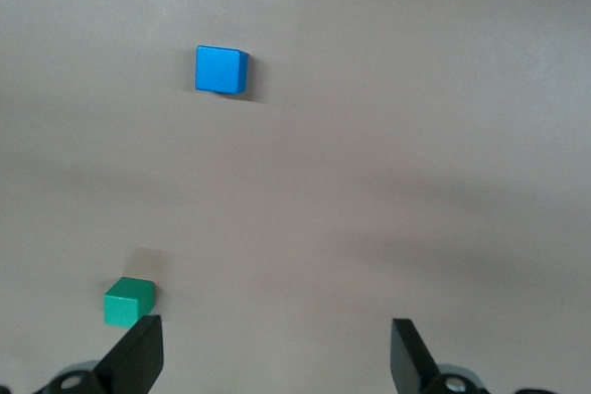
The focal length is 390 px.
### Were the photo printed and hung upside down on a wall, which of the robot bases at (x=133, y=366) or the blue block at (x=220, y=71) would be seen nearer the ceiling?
the robot bases

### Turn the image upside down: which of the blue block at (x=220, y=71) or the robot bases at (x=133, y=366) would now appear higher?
the robot bases

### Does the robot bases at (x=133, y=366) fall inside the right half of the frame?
no

